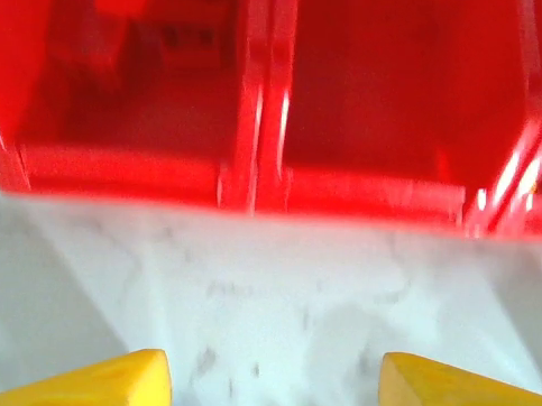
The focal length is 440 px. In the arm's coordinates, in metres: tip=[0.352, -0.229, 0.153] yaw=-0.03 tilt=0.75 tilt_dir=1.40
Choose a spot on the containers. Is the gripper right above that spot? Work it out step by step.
Containers: pixel (263, 116)
Where the gripper would land: (240, 352)
Gap right in the image ≈ 0.002 m
Gap up in the image ≈ 0.097 m
Image right, in the arm's axes = (cos(yaw), sin(yaw)) = (cos(-0.03), sin(-0.03)) = (1.000, -0.030)
Image up, in the arm's axes = (-sin(yaw), cos(yaw)) = (0.030, 1.000)
Move = gap right × image right + gap up × image up = 0.002 × (1.000, -0.030) + 0.097 × (0.030, 1.000) = (0.005, 0.097) m
New position = tip + move = (0.352, -0.229) + (0.005, 0.097) = (0.357, -0.132) m
Length of the move = √(0.005² + 0.097²) = 0.097 m
Lined up (within 0.02 m)? 0.097 ≥ 0.02, so no
